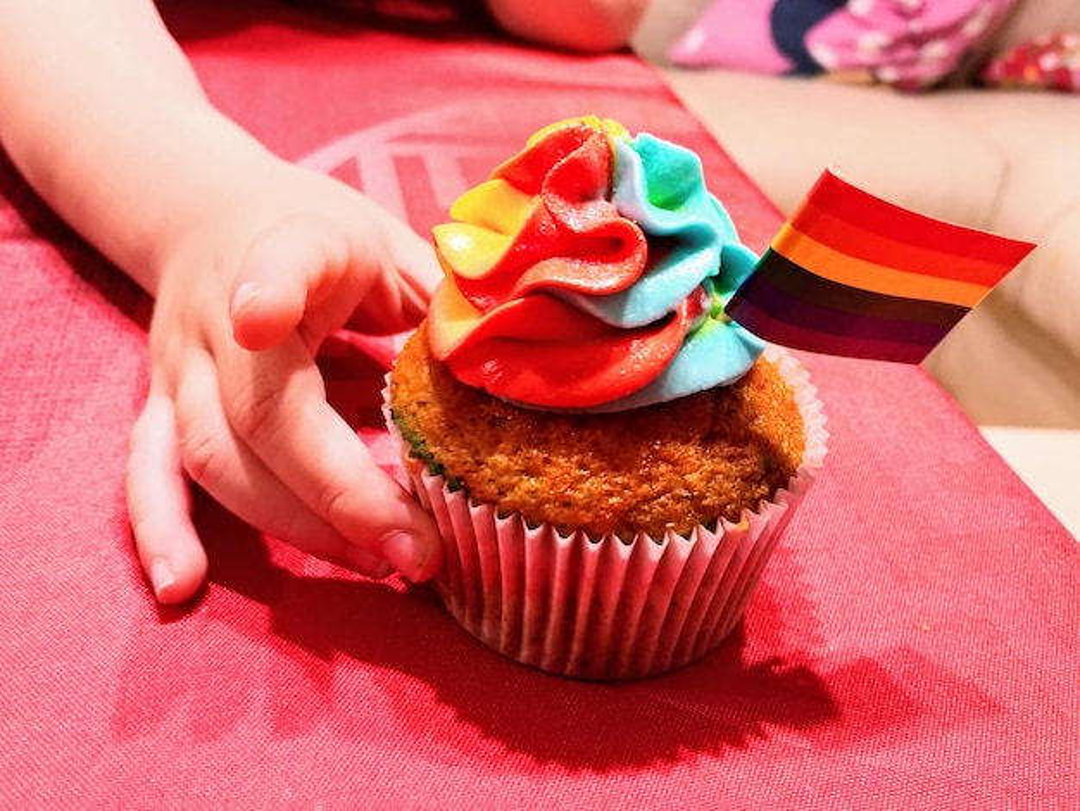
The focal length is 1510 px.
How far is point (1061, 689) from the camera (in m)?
0.255
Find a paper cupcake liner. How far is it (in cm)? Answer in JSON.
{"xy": [609, 575], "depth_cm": 23.7}
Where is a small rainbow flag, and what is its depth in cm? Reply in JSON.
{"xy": [870, 278], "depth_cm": 22.2}
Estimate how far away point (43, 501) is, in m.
0.262
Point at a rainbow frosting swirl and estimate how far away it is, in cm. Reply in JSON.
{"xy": [590, 276], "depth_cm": 23.1}
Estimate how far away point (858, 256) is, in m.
0.219
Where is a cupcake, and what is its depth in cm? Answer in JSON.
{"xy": [599, 408], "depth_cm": 23.2}
